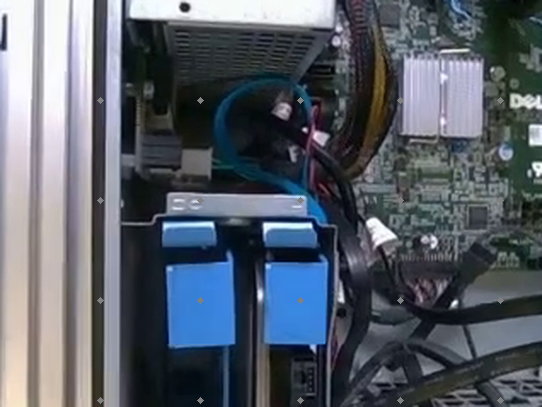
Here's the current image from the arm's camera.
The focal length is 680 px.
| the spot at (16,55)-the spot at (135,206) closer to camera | the spot at (135,206) |
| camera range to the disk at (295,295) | 21.1 centimeters |
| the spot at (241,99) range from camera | 27.7 centimeters |
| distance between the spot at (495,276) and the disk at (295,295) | 20.2 centimeters |
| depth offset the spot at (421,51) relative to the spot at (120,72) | 16.2 centimeters |
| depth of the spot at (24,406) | 34.8 centimeters |
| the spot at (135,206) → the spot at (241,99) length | 7.6 centimeters |
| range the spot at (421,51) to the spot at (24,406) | 27.9 centimeters |
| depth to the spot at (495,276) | 37.4 centimeters |
